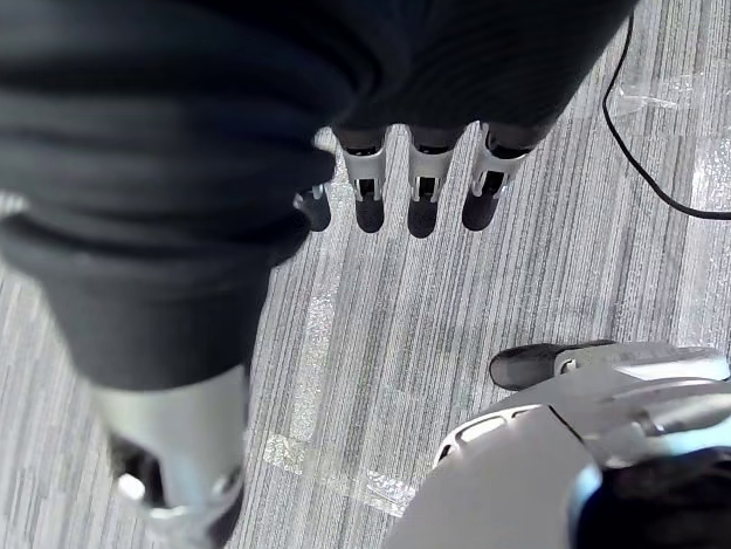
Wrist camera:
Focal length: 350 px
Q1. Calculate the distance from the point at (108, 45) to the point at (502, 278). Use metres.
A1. roughly 0.583 metres

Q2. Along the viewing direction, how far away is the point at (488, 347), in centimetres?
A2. Maybe 55.8 centimetres.

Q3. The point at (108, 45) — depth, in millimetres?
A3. Approximately 41 millimetres.

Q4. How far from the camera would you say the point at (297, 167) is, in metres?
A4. Estimated at 0.062 metres.

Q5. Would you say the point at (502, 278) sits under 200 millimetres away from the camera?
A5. nope

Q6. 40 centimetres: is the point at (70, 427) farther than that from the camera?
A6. yep

